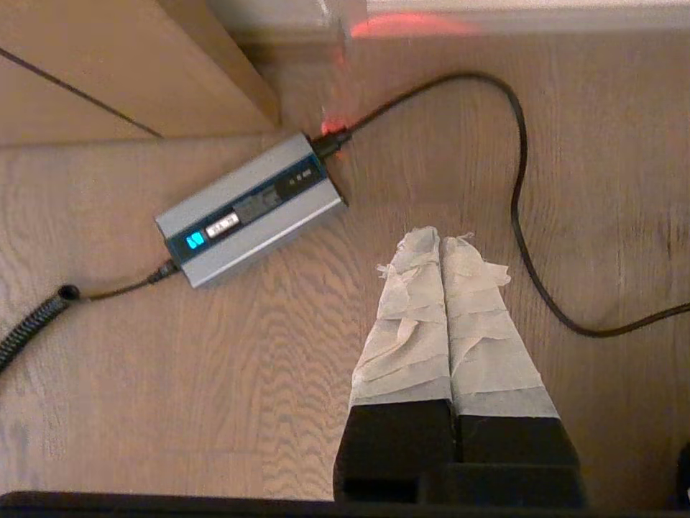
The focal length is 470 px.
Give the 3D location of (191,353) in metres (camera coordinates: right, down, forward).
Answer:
(-0.200, 0.125, 0.636)

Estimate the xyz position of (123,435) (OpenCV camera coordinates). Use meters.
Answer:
(-0.294, 0.236, 0.649)

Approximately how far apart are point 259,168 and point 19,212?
0.360 meters

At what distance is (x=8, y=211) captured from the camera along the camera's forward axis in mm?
687

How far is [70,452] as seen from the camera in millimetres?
661

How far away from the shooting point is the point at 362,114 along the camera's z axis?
61.2 cm

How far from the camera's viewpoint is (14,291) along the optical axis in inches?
26.84

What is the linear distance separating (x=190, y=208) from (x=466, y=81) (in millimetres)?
384

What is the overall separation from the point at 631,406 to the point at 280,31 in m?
0.634

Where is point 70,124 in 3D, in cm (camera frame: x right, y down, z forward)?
(-31.9, -15.7, 58.0)

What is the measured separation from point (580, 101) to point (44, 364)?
0.794 meters

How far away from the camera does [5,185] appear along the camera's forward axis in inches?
27.11

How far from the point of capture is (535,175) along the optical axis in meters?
0.575

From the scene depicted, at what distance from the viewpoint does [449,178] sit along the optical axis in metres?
0.591

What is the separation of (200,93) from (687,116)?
58.4 cm

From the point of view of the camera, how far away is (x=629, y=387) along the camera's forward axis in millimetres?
549

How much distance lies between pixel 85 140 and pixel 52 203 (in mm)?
105

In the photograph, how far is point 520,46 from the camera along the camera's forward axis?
1.917 ft
